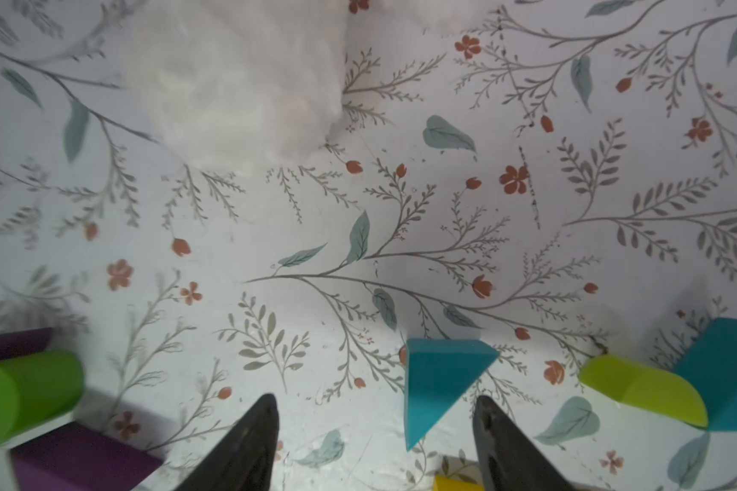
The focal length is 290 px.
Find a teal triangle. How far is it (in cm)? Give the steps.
Pixel: (439, 376)
Opposite edges: (406, 356), (455, 402)
Span in the image = √((455 - 406)² + (402 - 356)²) = 67 px
True span ≈ 2.9 cm
Depth = focal length · true span / span in the image = 290 · 2.9 / 67 = 12.6 cm
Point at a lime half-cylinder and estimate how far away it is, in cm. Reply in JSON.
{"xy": [638, 389], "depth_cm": 12.3}
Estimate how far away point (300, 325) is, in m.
0.162
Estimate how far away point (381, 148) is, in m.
0.170
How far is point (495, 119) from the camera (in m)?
0.169
